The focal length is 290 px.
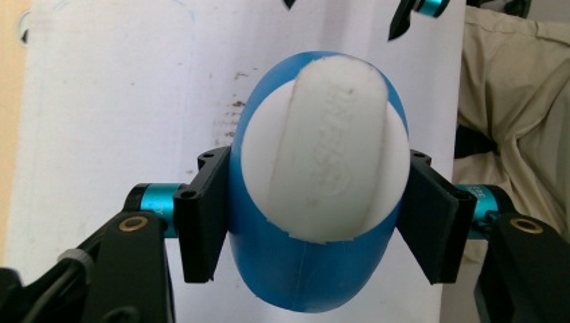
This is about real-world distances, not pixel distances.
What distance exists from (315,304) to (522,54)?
495mm

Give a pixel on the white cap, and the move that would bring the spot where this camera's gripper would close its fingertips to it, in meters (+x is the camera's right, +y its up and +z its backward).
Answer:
(330, 147), offset (0.001, 0.011, 0.044)

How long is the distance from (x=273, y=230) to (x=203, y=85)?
286 millimetres

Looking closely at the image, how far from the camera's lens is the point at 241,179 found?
0.284ft

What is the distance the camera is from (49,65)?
345 mm

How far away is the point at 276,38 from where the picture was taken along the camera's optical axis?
32.9cm

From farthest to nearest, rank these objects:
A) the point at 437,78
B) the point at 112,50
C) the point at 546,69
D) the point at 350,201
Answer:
1. the point at 546,69
2. the point at 112,50
3. the point at 437,78
4. the point at 350,201

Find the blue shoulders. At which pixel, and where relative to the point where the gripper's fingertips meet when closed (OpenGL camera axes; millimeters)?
(303, 276), offset (-4, -27, 26)

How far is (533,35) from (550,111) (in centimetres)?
11.0

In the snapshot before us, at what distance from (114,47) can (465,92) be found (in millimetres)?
490

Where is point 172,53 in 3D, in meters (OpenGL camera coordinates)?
(-0.130, 0.125, -0.336)

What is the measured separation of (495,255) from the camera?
0.06 m

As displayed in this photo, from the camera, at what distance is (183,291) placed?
0.33 m

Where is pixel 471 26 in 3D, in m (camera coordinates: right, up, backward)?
(0.274, 0.200, -0.427)

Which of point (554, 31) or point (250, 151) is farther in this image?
point (554, 31)

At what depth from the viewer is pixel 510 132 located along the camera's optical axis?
0.44m

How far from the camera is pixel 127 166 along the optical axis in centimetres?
33.7

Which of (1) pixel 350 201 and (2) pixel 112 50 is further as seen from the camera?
(2) pixel 112 50

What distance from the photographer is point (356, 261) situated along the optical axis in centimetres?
8.7
